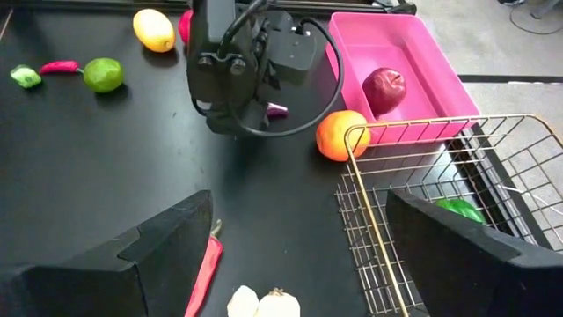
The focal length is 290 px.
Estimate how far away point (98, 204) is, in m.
0.346
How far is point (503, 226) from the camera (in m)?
0.410
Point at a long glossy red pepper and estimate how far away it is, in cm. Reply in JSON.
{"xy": [62, 66], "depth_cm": 42.5}
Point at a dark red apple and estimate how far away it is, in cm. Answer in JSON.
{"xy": [383, 86], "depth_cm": 42.6}
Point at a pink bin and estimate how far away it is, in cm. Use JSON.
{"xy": [382, 40], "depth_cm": 58.0}
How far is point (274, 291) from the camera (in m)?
0.309
